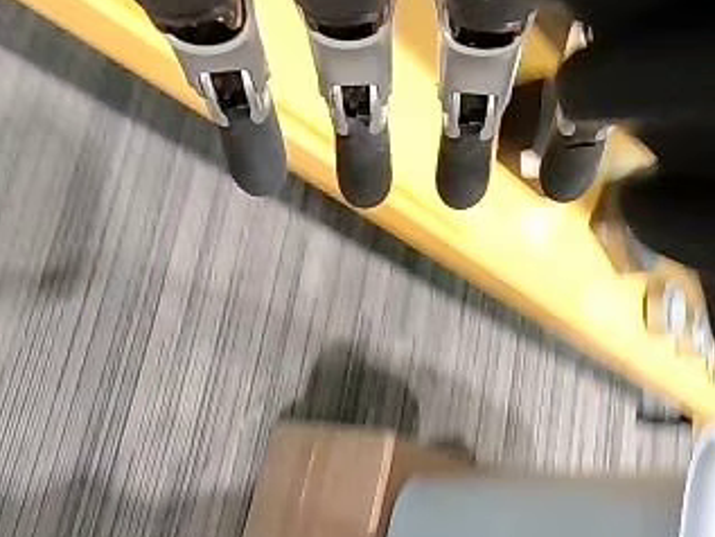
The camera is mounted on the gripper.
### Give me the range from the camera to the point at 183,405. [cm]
66.6

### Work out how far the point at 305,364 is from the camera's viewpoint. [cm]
76.9

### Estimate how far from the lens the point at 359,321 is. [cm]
83.2

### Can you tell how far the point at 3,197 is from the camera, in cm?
58.3

